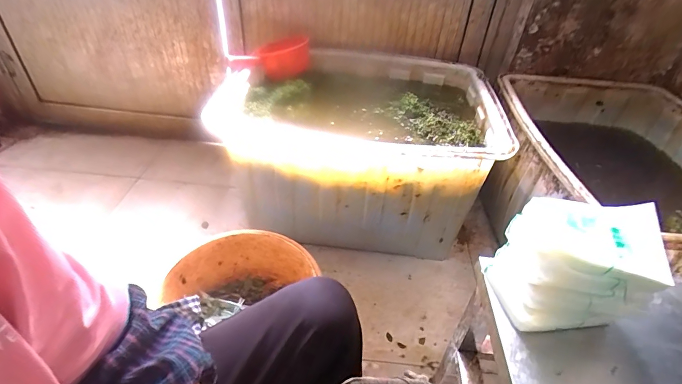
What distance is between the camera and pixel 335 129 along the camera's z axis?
1.066 m

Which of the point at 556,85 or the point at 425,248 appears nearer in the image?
the point at 425,248

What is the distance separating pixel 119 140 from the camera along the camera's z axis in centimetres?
166.6

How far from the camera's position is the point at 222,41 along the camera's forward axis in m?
1.369

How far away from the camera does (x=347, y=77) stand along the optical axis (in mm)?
1310

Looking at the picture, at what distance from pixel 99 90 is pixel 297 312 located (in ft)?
5.408

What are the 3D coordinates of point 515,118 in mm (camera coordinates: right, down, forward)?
(548, -230, 1148)

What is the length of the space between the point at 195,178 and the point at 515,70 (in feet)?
4.342

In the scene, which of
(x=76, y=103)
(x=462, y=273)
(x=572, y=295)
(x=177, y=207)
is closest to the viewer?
(x=572, y=295)

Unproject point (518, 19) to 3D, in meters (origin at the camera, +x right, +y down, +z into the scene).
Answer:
(0.624, -0.604, 1.283)

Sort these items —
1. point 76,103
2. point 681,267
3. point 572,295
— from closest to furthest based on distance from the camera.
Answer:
point 572,295
point 681,267
point 76,103

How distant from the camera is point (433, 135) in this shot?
3.287 feet

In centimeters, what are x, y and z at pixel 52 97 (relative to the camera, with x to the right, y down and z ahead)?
(-128.8, -42.4, 163.3)

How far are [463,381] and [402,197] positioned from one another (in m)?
0.434

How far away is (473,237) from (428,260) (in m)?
0.246

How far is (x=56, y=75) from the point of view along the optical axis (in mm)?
1587

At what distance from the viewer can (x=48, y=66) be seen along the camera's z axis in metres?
1.574

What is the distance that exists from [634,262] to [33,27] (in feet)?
6.863

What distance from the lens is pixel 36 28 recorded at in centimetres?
151.1

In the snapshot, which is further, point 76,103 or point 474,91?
point 76,103

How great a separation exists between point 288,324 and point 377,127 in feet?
2.417

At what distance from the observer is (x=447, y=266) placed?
46.23 inches

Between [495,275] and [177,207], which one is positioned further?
[177,207]
